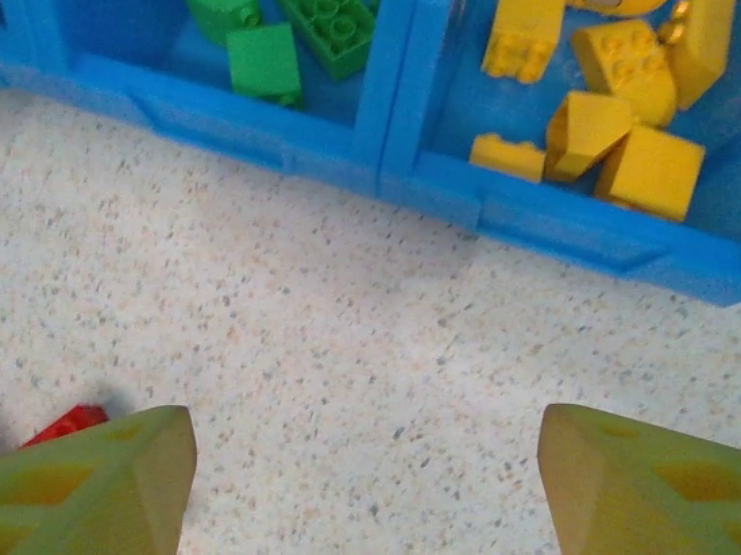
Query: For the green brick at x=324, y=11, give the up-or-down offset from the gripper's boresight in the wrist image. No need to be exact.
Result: Moving 56 millimeters up aligns it.
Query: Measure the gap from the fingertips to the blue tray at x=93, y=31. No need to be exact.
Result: The fingertips are 221 millimeters from the blue tray at x=93, y=31.
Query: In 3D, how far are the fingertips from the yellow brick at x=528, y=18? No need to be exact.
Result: 229 millimeters.
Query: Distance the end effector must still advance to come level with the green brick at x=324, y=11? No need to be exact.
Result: It's 231 millimeters.
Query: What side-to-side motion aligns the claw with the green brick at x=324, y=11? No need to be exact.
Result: Roughly 20 millimeters to the left.
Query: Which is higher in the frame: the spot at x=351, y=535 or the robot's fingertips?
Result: The robot's fingertips are higher in the frame.
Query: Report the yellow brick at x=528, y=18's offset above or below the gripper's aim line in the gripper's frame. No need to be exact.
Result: The gripper's vertical error to the yellow brick at x=528, y=18, expressed in its own frame, is 54 millimeters up.
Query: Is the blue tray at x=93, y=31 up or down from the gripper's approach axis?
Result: To aim directly at the blue tray at x=93, y=31, the end effector must shift, in its own frame, up.
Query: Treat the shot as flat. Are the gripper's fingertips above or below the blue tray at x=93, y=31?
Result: The gripper's fingertips appear below the blue tray at x=93, y=31 in the shot.
